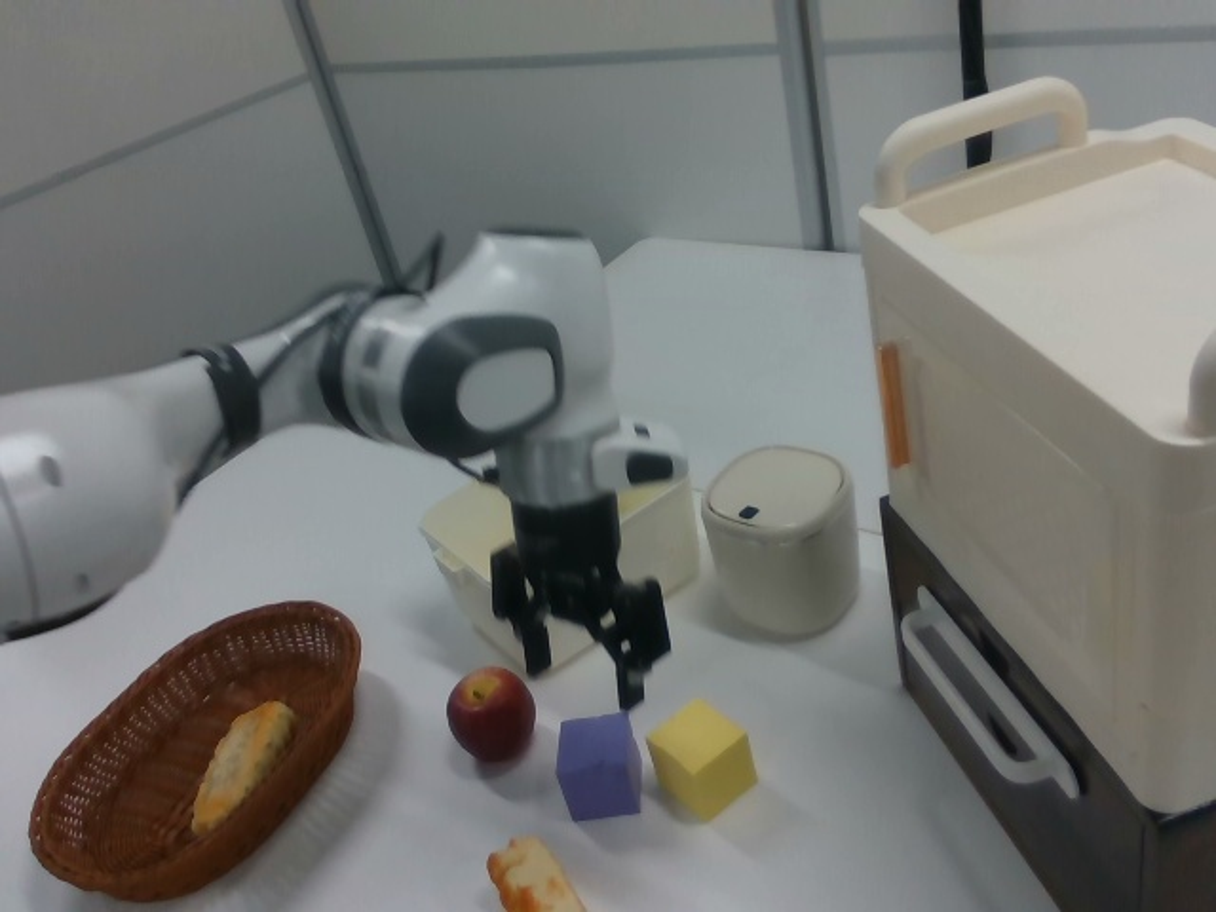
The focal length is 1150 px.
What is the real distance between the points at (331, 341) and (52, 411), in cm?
19.7
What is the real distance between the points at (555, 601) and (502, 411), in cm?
20.1
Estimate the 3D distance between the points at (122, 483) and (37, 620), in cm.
7.7
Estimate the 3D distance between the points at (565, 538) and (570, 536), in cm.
0.4
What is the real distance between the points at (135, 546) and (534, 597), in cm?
34.0
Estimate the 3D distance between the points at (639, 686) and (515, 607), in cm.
12.0
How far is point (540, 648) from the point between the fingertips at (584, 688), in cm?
4.7
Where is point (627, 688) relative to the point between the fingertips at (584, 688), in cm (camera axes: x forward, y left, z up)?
-4.2, -3.2, 0.9
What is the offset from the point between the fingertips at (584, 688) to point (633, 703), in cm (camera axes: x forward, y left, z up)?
-4.1, -3.6, -0.3
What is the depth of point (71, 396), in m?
0.552
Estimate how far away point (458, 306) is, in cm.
67.0
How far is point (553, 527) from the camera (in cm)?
76.9
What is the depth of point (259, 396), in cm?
70.4
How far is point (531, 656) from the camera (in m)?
0.872
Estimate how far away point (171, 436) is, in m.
0.644
